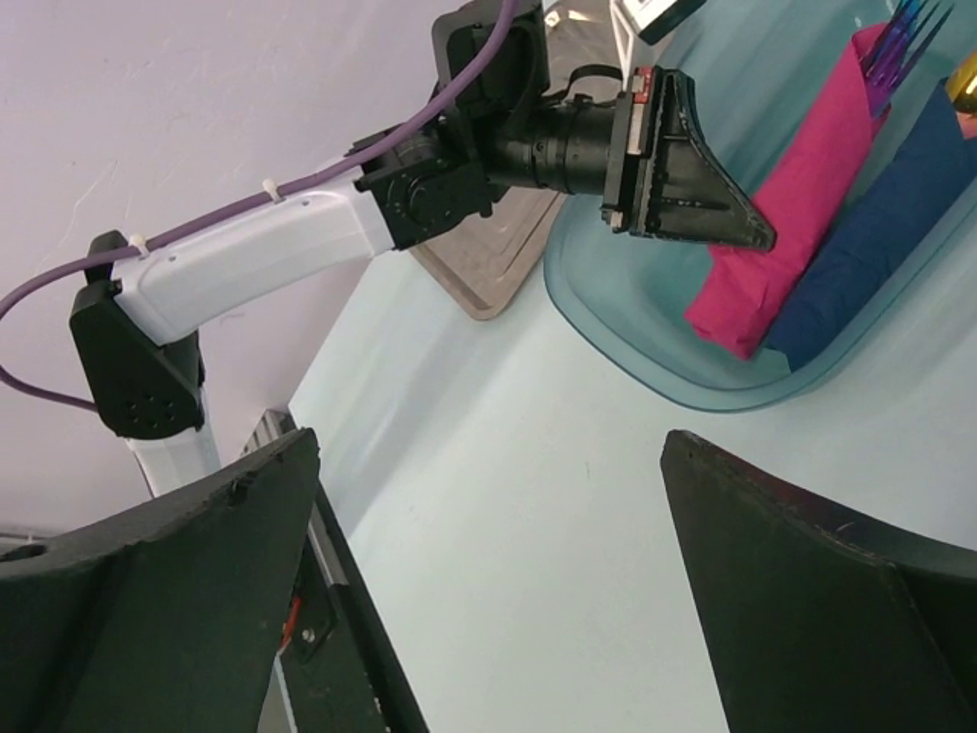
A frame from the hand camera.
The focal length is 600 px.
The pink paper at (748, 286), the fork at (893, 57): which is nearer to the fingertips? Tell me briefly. The closer one is the pink paper.
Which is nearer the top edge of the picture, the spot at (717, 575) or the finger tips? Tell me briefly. The finger tips are nearer the top of the picture than the spot at (717, 575).
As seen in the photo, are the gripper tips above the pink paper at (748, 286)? No.
